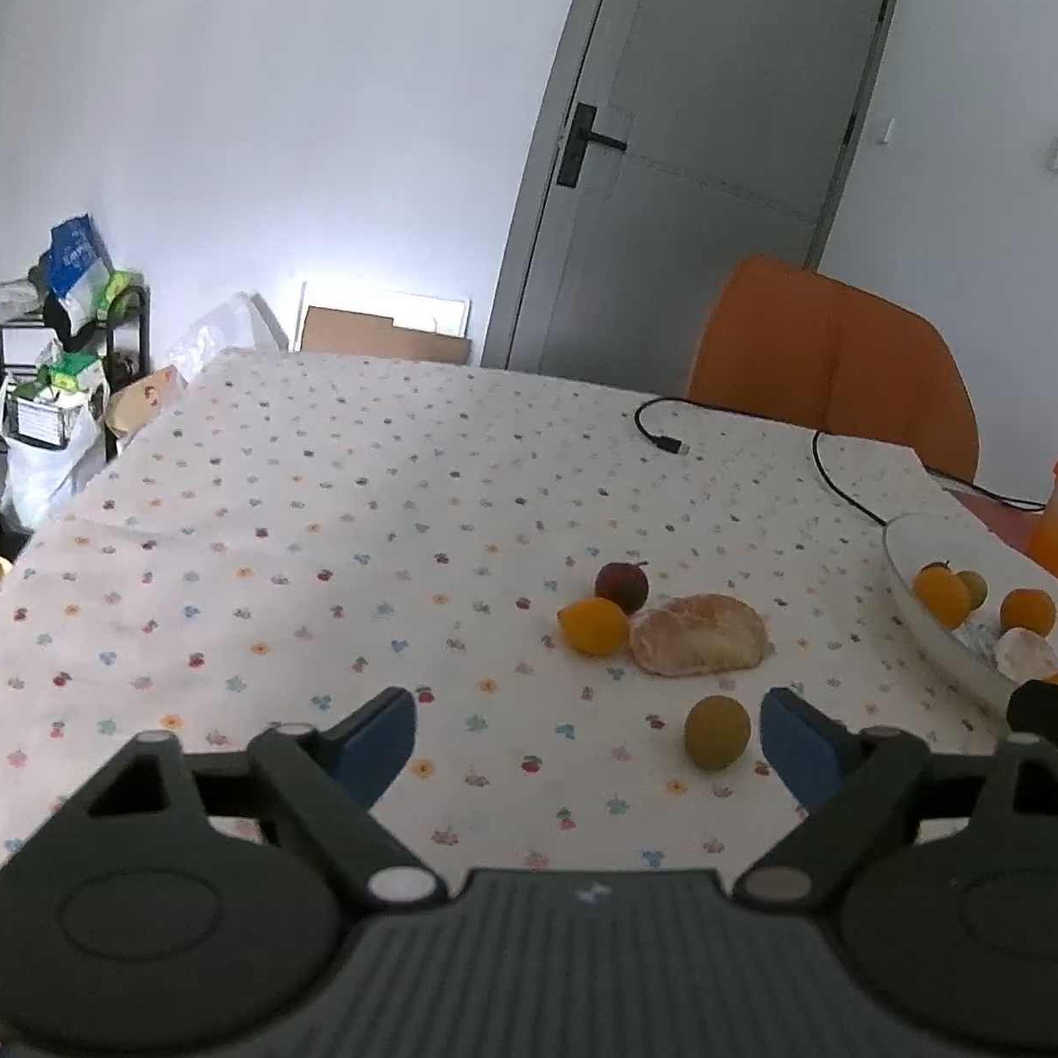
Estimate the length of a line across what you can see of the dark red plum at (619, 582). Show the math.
Actual size ≈ 2.6 cm
Edge pixels: (599, 570), (647, 598)
Size in pixels = sqrt((647 - 599)^2 + (598 - 570)^2) = 56 px
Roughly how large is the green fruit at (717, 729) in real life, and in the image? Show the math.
Actual size ≈ 2.9 cm
Edge pixels: (698, 768), (733, 699)
Size in pixels = sqrt((733 - 698)^2 + (768 - 699)^2) = 77 px
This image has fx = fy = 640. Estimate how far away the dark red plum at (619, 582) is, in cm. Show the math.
Distance = focal length * actual size / size in pixels = 640 * 2.6 / 56 = 29.7 cm
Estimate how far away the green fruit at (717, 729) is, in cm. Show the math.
Distance = focal length * actual size / size in pixels = 640 * 2.9 / 77 = 24.1 cm
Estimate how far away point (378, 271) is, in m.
1.532
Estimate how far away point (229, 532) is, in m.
0.272
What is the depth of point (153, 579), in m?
0.229
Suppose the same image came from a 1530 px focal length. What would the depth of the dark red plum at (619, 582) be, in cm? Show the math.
Distance = focal length * actual size / size in pixels = 1530 * 2.6 / 56 = 71.0 cm
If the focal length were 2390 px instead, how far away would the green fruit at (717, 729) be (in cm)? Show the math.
Distance = focal length * actual size / size in pixels = 2390 * 2.9 / 77 = 90.0 cm
